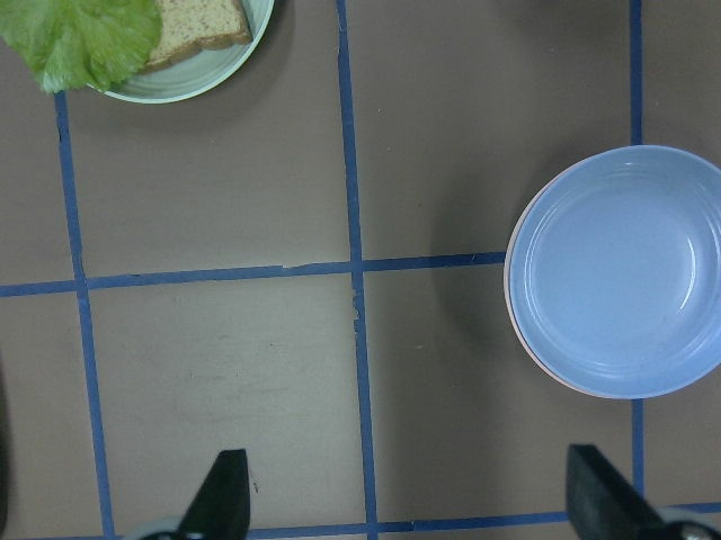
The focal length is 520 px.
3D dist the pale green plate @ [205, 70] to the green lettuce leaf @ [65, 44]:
10.4 cm.
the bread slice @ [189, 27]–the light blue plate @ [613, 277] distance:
40.2 cm.
